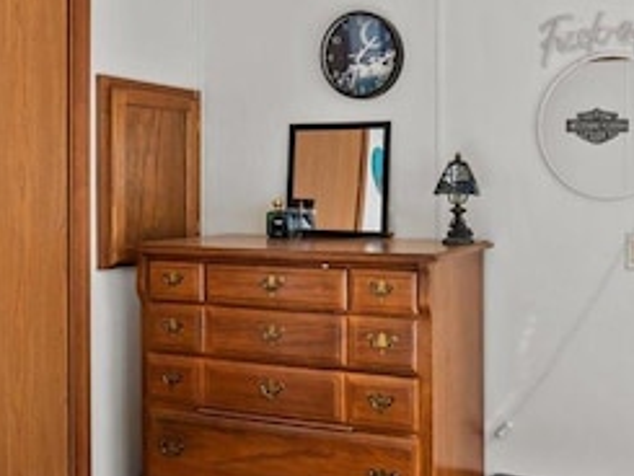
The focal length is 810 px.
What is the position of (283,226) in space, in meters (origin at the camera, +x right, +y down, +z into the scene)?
(-0.11, -0.05, 3.18)

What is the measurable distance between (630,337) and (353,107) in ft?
4.56

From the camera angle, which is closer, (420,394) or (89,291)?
(420,394)

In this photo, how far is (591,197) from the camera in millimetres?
2737

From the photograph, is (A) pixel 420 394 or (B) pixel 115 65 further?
(B) pixel 115 65

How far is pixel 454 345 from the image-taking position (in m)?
2.68

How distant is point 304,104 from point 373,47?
0.39 metres

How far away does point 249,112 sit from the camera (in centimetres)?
348

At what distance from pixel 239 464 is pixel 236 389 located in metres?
0.25

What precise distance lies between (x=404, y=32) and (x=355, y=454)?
1.56 meters

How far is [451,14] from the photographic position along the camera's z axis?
2.99 metres

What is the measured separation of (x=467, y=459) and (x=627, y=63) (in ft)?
4.88

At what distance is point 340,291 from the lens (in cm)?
262

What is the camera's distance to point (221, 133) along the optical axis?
3.55m

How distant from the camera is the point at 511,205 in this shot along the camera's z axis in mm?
2894

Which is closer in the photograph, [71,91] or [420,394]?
[420,394]

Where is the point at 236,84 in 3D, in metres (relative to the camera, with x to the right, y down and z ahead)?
(-0.32, -0.65, 3.51)

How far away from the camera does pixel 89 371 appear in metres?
3.15

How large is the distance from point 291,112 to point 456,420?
4.69 feet

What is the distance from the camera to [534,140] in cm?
283

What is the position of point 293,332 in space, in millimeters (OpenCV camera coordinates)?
(-59, 303, 2708)
